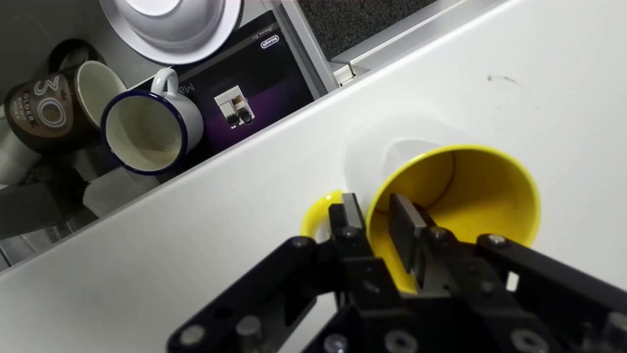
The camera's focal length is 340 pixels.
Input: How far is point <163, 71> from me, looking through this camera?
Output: 359 mm
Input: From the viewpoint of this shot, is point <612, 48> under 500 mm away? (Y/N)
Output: Y
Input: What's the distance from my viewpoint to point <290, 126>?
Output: 241 mm
